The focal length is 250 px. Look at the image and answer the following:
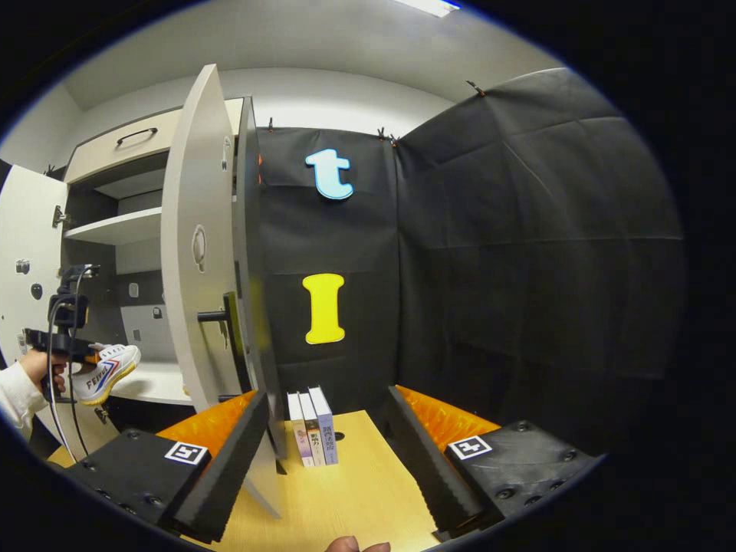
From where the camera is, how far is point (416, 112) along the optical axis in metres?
1.250

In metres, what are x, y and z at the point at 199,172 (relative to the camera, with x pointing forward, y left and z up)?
(0.189, 0.167, 0.125)

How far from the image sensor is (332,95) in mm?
1032

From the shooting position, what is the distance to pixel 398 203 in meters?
1.159

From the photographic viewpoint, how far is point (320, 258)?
990 millimetres

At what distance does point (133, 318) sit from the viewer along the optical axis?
50.5 centimetres

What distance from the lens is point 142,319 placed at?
52.2cm

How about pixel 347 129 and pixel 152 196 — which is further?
pixel 347 129

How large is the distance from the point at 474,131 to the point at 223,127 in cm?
79.1

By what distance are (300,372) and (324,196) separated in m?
0.864

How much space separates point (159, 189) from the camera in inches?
20.69

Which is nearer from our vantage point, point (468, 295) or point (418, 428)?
point (418, 428)

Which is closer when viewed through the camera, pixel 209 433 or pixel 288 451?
pixel 209 433

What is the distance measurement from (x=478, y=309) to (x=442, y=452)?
78.4 cm

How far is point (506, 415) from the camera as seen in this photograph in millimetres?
596

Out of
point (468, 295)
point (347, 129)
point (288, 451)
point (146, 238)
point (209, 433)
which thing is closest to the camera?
point (209, 433)

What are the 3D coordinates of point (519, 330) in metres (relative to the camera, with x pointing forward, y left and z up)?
(0.619, -0.459, -0.172)

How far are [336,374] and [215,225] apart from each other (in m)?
0.964

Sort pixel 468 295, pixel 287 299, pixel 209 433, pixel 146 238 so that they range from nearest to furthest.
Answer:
1. pixel 209 433
2. pixel 146 238
3. pixel 468 295
4. pixel 287 299

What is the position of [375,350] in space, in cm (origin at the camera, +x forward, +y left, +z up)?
(110.8, -4.3, -39.5)

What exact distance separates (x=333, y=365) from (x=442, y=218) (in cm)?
83.2

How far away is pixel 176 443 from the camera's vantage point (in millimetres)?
51

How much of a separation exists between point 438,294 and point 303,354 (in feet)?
2.047
